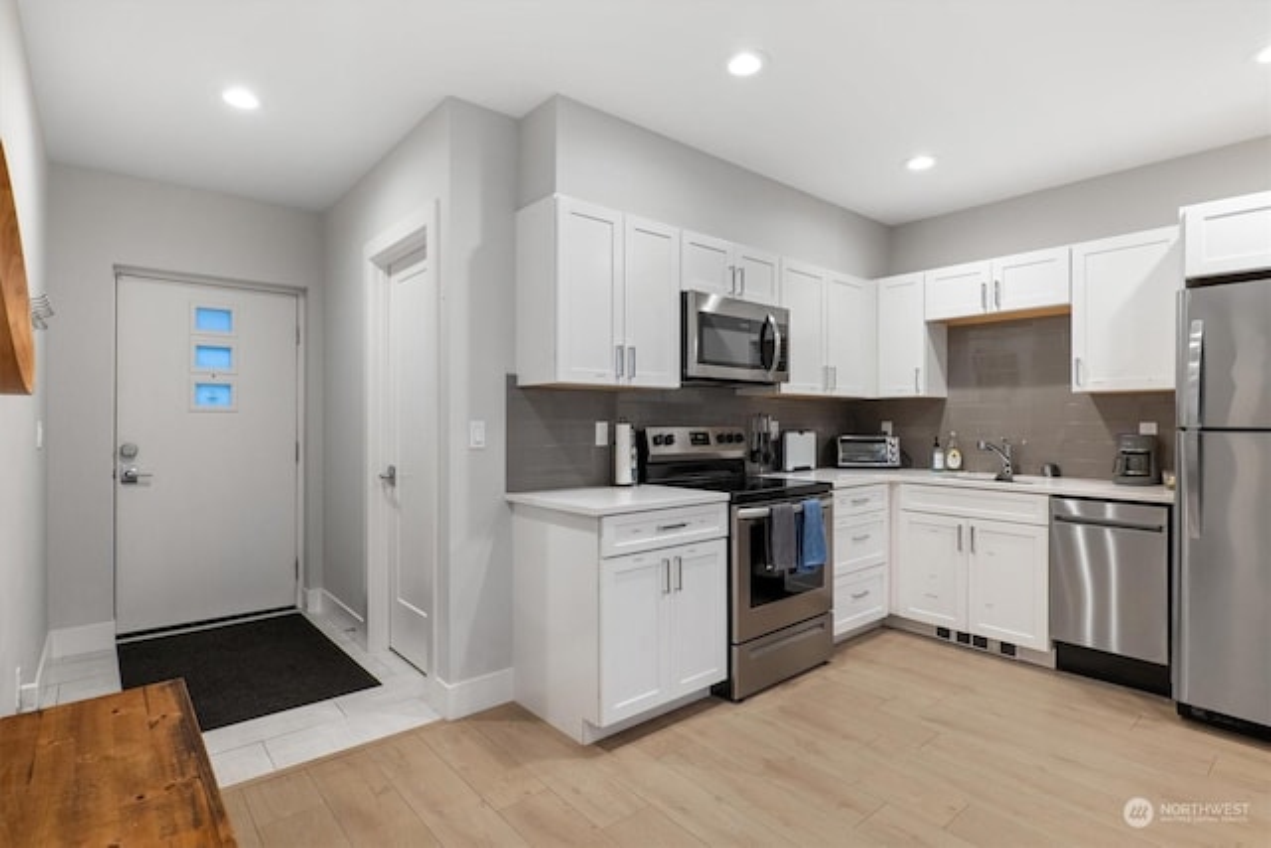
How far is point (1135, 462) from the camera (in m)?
3.521
